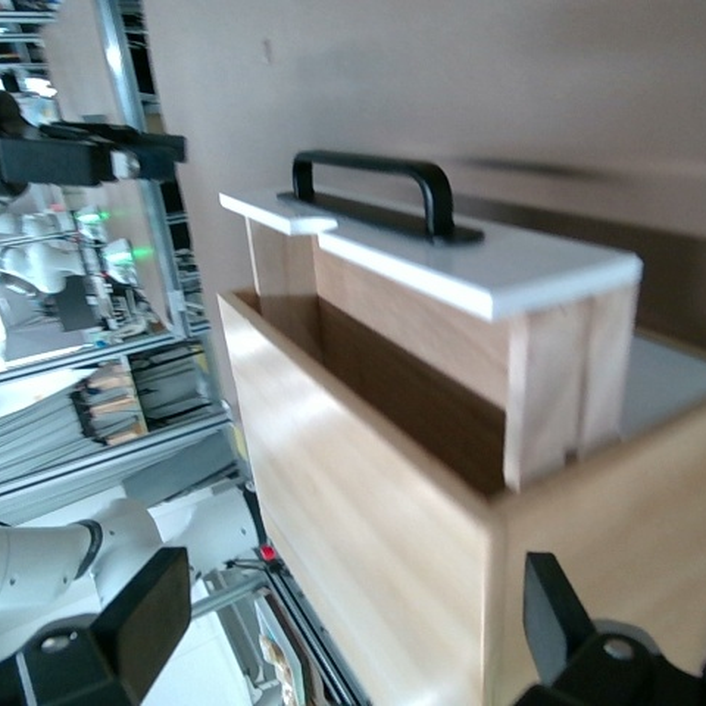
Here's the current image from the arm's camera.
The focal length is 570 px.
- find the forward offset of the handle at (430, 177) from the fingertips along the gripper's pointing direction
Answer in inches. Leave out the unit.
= 4.5
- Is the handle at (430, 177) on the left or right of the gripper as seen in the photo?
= right
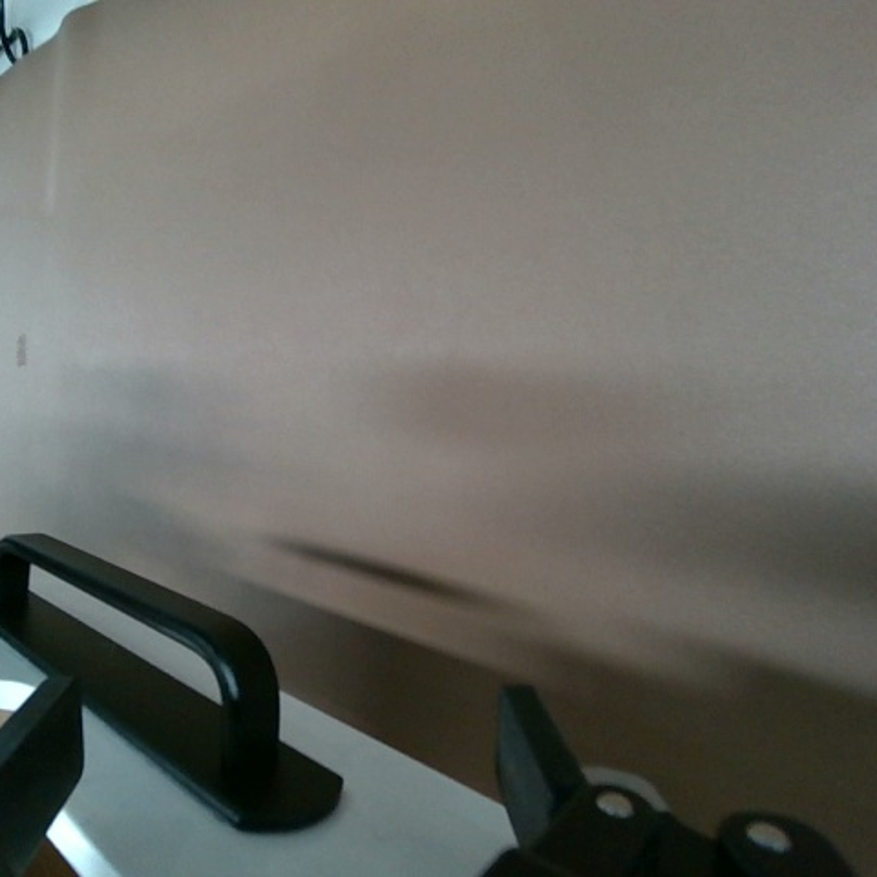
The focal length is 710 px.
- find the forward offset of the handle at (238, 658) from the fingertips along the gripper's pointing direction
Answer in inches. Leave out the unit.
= 0.6
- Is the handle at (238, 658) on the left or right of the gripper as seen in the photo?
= left
